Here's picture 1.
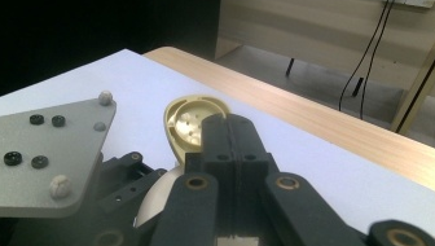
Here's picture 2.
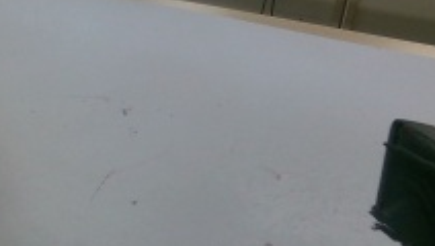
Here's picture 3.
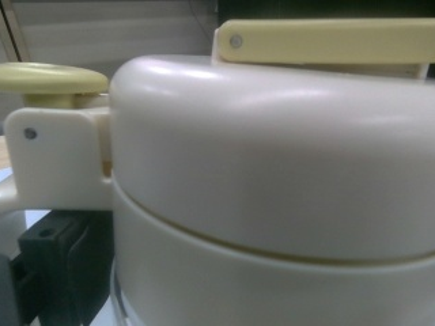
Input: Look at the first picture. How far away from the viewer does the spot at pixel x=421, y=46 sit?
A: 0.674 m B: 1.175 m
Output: B
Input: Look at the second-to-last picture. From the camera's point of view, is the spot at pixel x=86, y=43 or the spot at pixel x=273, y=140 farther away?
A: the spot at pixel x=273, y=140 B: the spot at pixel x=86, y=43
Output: B
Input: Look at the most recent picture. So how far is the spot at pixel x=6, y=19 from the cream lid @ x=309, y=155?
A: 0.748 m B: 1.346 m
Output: B
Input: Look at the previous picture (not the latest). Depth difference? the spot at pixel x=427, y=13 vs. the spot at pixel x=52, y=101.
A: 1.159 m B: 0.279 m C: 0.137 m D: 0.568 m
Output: A
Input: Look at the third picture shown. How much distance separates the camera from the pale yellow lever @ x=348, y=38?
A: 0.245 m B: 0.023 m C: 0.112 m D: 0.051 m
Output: D
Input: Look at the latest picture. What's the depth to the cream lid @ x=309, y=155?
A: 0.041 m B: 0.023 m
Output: A
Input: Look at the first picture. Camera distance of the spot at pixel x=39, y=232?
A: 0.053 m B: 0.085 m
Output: B
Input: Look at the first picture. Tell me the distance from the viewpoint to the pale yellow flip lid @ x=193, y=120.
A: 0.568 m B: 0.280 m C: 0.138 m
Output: C
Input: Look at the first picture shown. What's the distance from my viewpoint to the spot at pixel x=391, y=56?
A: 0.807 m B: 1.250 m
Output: B
